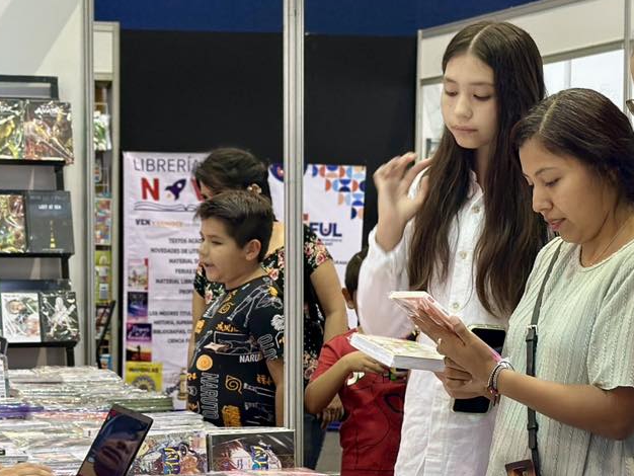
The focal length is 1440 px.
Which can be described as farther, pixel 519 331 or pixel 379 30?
pixel 379 30

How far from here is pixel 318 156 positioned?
9813mm

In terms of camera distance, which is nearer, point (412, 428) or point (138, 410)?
point (412, 428)

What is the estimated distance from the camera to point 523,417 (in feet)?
8.17

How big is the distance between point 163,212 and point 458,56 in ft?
20.4

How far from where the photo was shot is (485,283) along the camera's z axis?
2803mm

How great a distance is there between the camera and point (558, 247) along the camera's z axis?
2.60 m

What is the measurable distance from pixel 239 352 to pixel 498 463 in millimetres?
1509

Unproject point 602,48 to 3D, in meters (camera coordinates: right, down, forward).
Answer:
(1.59, -1.05, 8.15)

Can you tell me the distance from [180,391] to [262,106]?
451 centimetres

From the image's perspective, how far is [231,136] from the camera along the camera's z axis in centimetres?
902

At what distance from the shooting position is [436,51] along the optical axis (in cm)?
1003

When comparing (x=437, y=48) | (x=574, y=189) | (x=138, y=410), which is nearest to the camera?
(x=574, y=189)

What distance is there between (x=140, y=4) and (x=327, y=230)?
2096mm

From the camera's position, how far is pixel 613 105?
2.45m

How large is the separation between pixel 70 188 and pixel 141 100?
268 cm

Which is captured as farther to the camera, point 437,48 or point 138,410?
point 437,48

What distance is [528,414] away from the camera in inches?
96.9

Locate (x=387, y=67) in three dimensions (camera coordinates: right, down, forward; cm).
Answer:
(49, -118, 1013)

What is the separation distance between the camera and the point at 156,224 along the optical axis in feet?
29.0

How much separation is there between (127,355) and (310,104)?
2284 millimetres

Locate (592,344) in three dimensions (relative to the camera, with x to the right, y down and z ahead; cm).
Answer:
(45, 18, 237)

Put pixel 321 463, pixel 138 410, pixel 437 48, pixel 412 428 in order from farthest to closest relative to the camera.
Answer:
1. pixel 437 48
2. pixel 321 463
3. pixel 138 410
4. pixel 412 428
